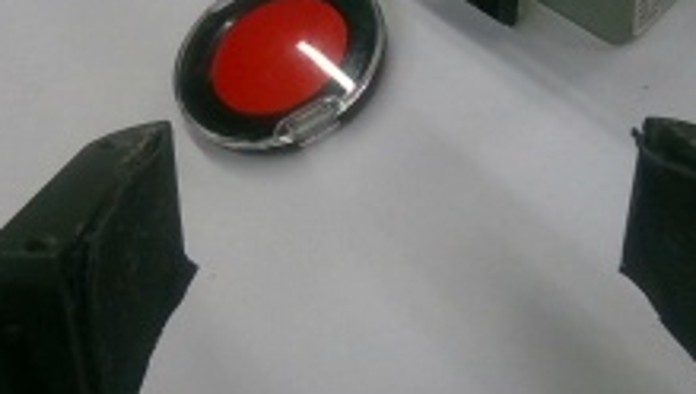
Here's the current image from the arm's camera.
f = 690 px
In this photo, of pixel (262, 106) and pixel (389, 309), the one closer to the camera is pixel (389, 309).
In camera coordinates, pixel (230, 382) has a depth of 158 mm.
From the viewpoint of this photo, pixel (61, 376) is 72 mm away.
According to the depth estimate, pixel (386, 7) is 195 mm from the camera.
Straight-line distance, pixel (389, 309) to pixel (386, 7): 89 mm.
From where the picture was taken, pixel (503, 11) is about 170 mm away.
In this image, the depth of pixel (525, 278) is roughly 147 mm.
